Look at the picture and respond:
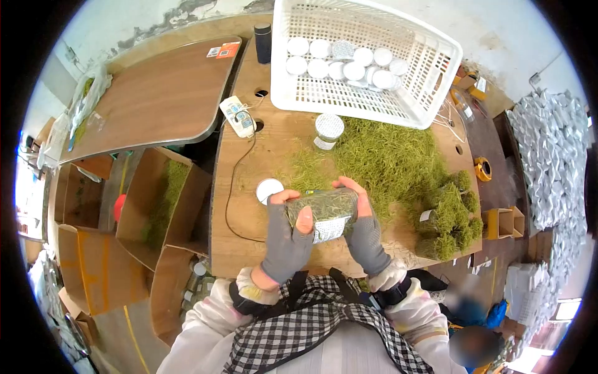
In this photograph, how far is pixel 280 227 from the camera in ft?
0.889

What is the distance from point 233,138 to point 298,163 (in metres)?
0.247

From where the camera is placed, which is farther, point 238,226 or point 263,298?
point 238,226

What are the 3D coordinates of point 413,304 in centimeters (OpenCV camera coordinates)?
(18.7, 20.1, 26.1)

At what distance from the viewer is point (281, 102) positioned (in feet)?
1.713

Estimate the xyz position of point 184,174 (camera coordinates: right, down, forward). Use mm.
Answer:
(-888, -121, 1156)

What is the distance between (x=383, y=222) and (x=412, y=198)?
15.1 cm

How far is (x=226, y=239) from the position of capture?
54.3cm

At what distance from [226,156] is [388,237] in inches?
24.12

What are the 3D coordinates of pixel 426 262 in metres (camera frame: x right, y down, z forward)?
(0.449, 0.272, 0.597)

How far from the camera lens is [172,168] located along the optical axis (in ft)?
3.795

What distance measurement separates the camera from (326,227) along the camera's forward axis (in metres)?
0.291

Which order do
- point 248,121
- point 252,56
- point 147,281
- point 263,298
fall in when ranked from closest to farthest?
point 263,298
point 248,121
point 252,56
point 147,281

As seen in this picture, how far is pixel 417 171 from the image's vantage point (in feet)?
1.966

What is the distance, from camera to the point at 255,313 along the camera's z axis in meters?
0.279

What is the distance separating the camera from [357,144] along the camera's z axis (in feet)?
1.985

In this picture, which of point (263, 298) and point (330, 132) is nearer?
point (263, 298)

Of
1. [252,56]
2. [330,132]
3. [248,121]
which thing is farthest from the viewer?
[252,56]

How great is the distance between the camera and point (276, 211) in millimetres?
278

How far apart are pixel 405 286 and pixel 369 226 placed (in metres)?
0.138

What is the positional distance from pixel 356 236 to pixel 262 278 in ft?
0.557

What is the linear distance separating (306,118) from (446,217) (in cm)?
58.8
